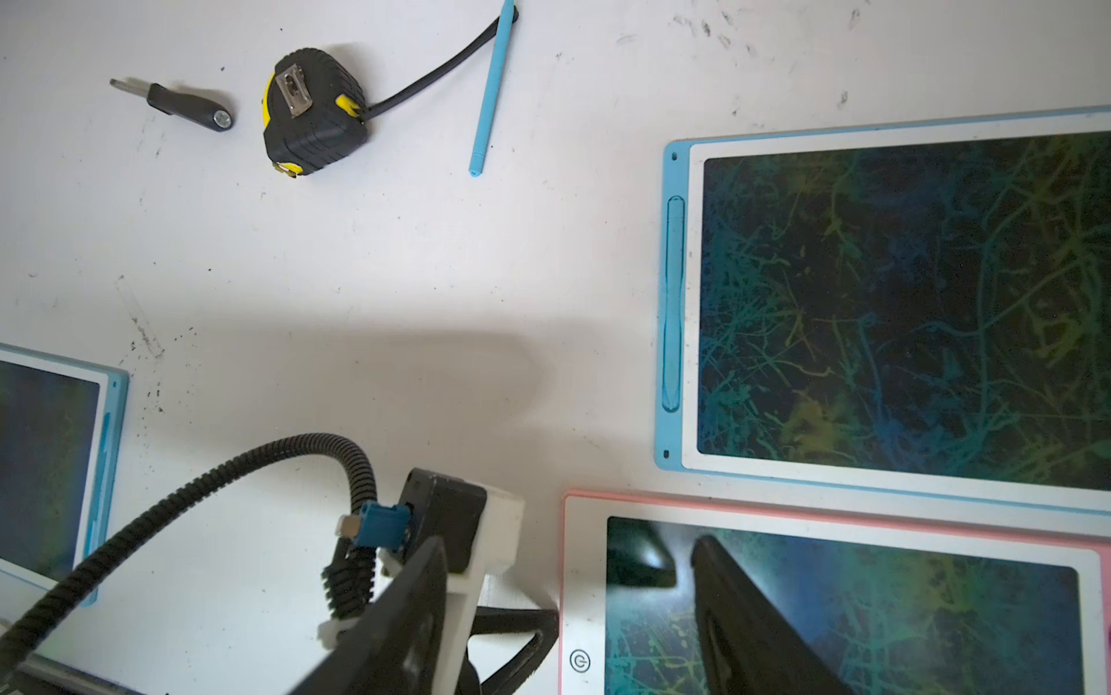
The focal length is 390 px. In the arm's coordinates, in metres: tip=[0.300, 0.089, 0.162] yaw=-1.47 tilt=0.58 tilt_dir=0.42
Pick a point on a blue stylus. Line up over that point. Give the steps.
Blue stylus: pixel (492, 90)
Where the gripper would land: (609, 452)
Error right in the image ~ -0.082 m
Error up in the image ~ 0.230 m
Image right, in the arm's axes = (cos(yaw), sin(yaw)) = (cos(-1.47), sin(-1.47)) = (0.101, -0.995)
Image up, in the arm's axes = (-sin(yaw), cos(yaw)) = (0.995, 0.101)
Move = error right * image right + error up * image up = -0.082 * (0.101, -0.995) + 0.230 * (0.995, 0.101) = (0.221, 0.105) m
Goal = tip + move = (0.300, 0.089) + (0.221, 0.105) = (0.521, 0.194) m
Distance to move = sqrt(0.221**2 + 0.105**2) = 0.245 m
Lined up before the move (within 0.02 m)? 0.245 >= 0.02, so no
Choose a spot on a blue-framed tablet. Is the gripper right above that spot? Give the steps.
Blue-framed tablet: pixel (902, 300)
Where the gripper would land: (609, 452)
Error right in the image ~ 0.159 m
Error up in the image ~ 0.084 m
Image right, in the arm's axes = (cos(yaw), sin(yaw)) = (cos(-1.47), sin(-1.47)) = (0.101, -0.995)
Image up, in the arm's axes = (-sin(yaw), cos(yaw)) = (0.995, 0.101)
Move = error right * image right + error up * image up = 0.159 * (0.101, -0.995) + 0.084 * (0.995, 0.101) = (0.100, -0.150) m
Goal = tip + move = (0.300, 0.089) + (0.100, -0.150) = (0.400, -0.061) m
Distance to move = sqrt(0.100**2 + (-0.150)**2) = 0.180 m
Lined up (within 0.02 m)? 0.180 >= 0.02, so no
